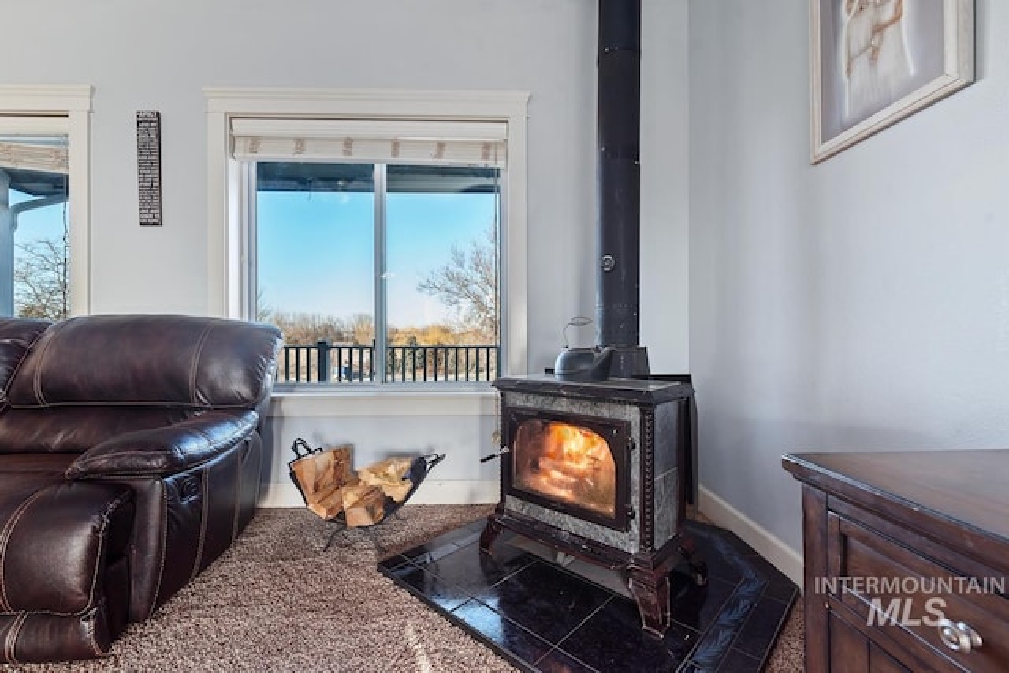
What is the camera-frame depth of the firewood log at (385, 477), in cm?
191.6
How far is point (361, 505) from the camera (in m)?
1.792
